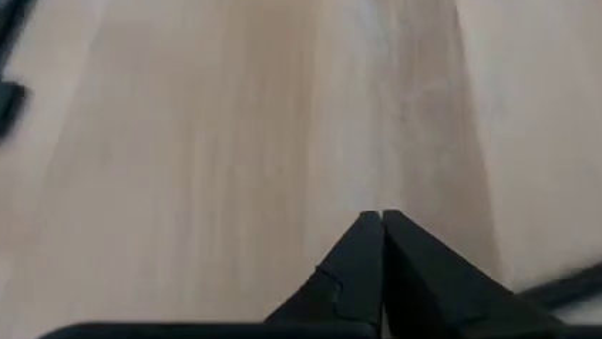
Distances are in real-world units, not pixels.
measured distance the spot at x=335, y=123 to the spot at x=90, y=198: 8 centimetres
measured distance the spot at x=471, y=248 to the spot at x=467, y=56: 5 centimetres
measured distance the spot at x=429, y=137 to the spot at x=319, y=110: 3 centimetres
